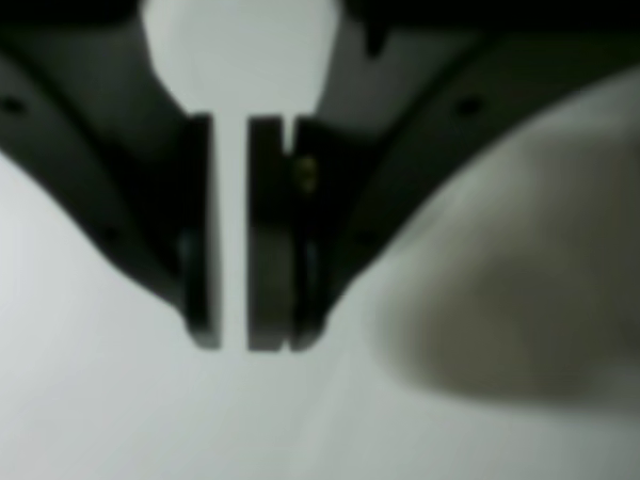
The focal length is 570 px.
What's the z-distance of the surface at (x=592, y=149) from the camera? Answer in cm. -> 19.4 cm from the camera.
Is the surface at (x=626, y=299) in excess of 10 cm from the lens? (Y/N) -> Y
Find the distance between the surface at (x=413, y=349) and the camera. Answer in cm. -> 17.6 cm, roughly.
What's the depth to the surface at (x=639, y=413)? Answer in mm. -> About 180 mm.
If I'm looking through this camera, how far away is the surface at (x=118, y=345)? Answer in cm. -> 16.5 cm.
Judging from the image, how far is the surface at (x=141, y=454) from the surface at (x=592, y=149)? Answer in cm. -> ~16.6 cm
